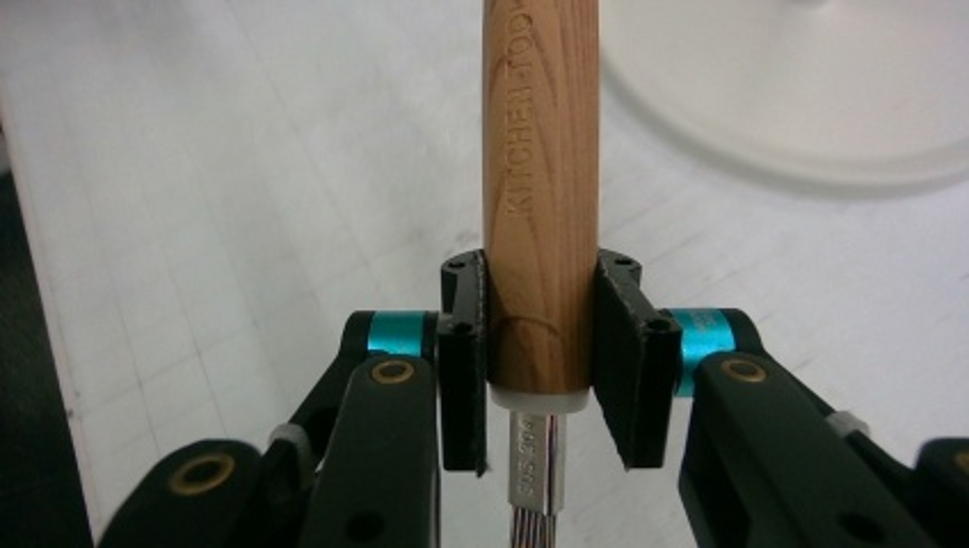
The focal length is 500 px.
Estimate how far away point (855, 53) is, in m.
0.203
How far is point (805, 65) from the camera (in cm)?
20.2
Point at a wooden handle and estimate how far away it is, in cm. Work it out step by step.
Pixel: (540, 30)
Edge pixels: (485, 197), (597, 197)
Size in pixels = 597 - 485 = 112 px
Physical size ~ 2.1 cm
Distance from the camera = focal length * physical size / size in pixels = 500 * 2.1 / 112 = 9.4 cm
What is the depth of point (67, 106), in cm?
24.2
